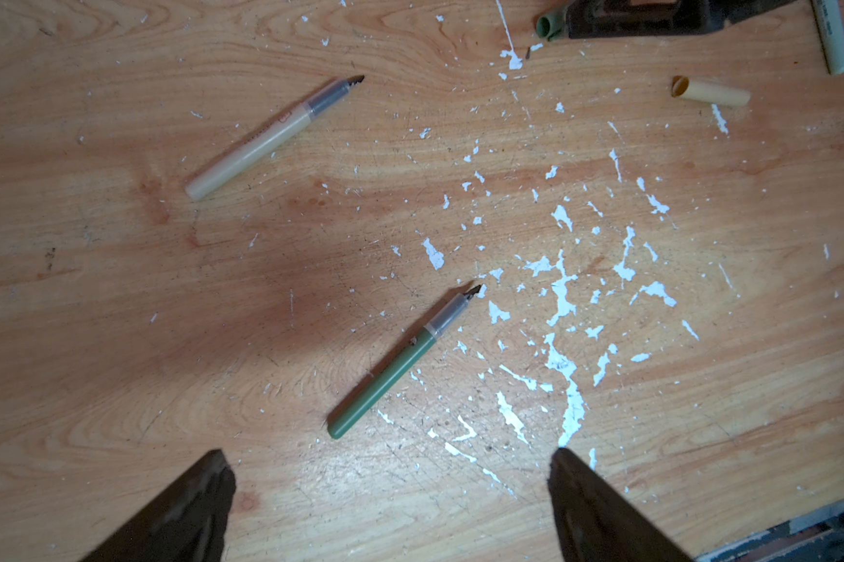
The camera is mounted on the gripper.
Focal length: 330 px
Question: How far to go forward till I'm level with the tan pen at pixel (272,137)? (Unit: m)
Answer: 0.140 m

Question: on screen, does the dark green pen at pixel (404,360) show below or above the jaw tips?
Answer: above

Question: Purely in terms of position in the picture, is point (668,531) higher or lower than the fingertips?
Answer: lower

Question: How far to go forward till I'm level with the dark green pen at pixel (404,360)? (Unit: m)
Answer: 0.092 m

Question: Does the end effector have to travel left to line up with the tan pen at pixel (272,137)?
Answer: yes

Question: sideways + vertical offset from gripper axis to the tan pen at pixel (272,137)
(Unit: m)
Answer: 0.064 m left, then 0.073 m up

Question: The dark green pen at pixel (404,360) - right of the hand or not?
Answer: yes

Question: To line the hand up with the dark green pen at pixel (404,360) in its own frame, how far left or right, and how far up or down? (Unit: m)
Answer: 0.012 m right, then 0.040 m down

